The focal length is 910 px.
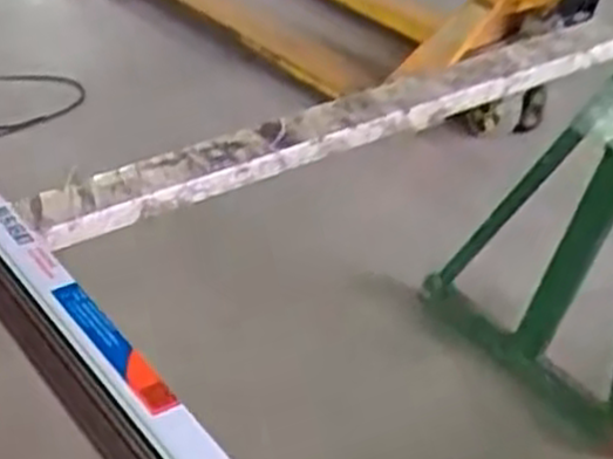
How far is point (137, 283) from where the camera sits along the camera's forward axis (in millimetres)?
1715

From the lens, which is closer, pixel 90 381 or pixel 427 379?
pixel 90 381

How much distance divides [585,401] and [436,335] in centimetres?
30.9

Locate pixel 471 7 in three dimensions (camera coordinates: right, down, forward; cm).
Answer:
(42.8, -60.6, 280.2)

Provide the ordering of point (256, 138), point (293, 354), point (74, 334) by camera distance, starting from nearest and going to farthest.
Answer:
point (74, 334), point (256, 138), point (293, 354)

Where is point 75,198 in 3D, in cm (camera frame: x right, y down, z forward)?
(-23.9, -3.5, 93.6)

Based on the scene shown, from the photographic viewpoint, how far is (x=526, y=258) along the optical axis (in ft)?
6.534

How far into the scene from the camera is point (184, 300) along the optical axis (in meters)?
1.765

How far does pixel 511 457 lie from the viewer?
1.906m

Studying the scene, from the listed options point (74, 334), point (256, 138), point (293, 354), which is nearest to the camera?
point (74, 334)

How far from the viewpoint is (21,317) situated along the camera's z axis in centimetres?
77.8

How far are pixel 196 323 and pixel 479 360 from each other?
591mm

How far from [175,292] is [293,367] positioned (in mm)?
298

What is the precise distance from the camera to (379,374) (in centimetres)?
192.2

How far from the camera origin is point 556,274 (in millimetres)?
1972

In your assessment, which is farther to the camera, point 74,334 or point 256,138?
point 256,138

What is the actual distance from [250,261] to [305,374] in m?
0.267

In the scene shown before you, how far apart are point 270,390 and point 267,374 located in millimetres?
34

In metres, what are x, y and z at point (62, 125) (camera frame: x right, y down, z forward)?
(-0.709, -0.311, 2.631)

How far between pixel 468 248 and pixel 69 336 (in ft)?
4.756

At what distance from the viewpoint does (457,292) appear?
2070 millimetres

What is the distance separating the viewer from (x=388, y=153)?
2.015 meters

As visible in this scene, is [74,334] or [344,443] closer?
[74,334]
